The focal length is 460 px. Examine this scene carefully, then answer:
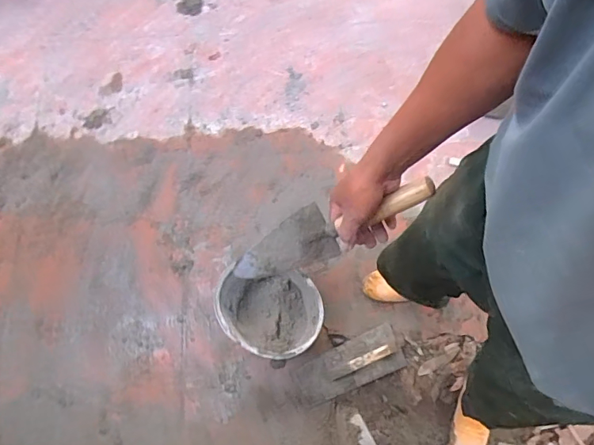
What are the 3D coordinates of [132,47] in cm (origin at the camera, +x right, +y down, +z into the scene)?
(-60.4, -65.3, 178.2)

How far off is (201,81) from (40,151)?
583 millimetres

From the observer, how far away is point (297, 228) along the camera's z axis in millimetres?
669

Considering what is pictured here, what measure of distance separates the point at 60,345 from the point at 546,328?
1359 millimetres

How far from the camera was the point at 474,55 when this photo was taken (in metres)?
0.423

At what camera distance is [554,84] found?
0.253 metres

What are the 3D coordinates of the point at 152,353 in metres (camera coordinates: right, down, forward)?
(-0.399, 0.367, 1.326)

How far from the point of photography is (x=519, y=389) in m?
0.663

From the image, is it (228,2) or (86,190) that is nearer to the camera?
(86,190)

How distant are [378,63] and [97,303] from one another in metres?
1.202

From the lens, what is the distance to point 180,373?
4.253 ft

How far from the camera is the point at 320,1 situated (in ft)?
5.763

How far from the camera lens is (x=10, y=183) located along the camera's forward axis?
1.588 meters

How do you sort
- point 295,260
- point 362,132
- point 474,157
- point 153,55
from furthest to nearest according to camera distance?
1. point 153,55
2. point 362,132
3. point 295,260
4. point 474,157

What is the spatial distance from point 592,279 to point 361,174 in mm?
293

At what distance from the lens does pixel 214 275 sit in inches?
55.76

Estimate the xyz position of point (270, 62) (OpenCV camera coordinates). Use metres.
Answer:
(-0.089, -0.572, 1.671)

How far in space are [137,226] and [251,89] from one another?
60.2 centimetres

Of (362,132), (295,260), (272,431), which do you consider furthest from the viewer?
(362,132)

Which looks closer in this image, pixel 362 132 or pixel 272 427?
pixel 272 427

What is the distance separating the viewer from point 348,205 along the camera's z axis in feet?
1.828

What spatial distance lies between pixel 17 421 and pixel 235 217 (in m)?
0.792
